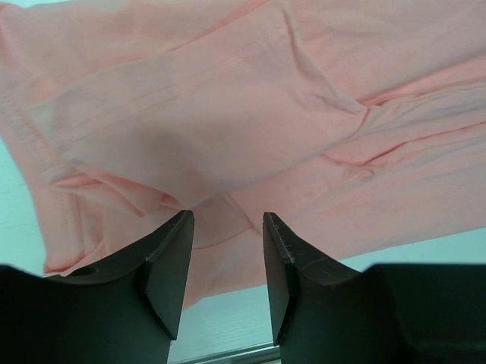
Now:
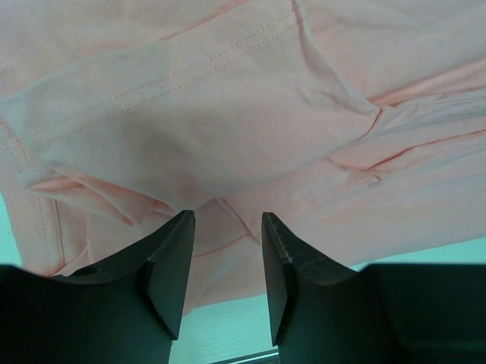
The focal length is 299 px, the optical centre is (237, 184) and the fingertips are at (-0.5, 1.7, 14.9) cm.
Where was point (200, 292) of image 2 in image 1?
[206, 283]
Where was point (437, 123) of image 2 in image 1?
[427, 120]
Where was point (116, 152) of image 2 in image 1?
[131, 150]
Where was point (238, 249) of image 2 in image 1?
[242, 241]
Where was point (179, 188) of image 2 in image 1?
[185, 183]
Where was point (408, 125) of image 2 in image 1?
[396, 122]
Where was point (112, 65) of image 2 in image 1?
[126, 74]
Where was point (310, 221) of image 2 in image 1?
[310, 214]
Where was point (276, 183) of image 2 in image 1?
[276, 179]
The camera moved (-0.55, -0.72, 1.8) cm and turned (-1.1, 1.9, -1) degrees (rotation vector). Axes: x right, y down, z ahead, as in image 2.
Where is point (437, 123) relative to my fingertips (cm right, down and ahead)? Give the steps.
Same point in image 1: (427, 120)
Lens distortion: small
With the camera's turn undone = (427, 120) rotated by (1.1, -1.9, 1) degrees = (415, 119)
Parallax in x = 415 - 437 = -22 px
Pixels from centre = 415 - 237 = 178 px
Depth = (focal length × move right - pixels from centre × move ahead) / parallax = (299 × (-0.55) - 178 × 1.8) / (-22) = (-164.45 - 320.4) / (-22) = -484.85 / (-22) = 22.0 cm
Right of the camera ≈ 14.9 cm
Down from the camera ≈ -4.5 cm
From the fingertips = (right, down, depth) - fingertips = (14.9, -4.5, 22.0) - (-0.5, 1.7, 14.9) = (15.4, -6.2, 7.1) cm
Is that point where the fingertips would close? no
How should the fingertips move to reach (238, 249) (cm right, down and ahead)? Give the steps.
Same point in image 1: (242, 241)
Lens distortion: small
With the camera's turn undone = (242, 241) rotated by (1.1, -1.9, 1) degrees = (231, 235)
Parallax in y = 235 - 249 = -14 px
Pixels from centre = 235 - 184 = 51 px
Depth = (focal length × move down - pixels from centre × move ahead) / parallax = (299 × (-0.72) - 51 × 1.8) / (-14) = (-215.28 - 91.8) / (-14) = -307.08 / (-14) = 21.9 cm
Right of the camera = (x - centre x) × depth / focal length = (238 - 237) × 21.9 / 299 = 0.1 cm
Down from the camera = (y - centre y) × depth / focal length = (249 - 184) × 21.9 / 299 = 4.8 cm
From the fingertips = (right, down, depth) - fingertips = (0.1, 4.8, 21.9) - (-0.5, 1.7, 14.9) = (0.6, 3.1, 7.0) cm
Is that point where the fingertips would close? no
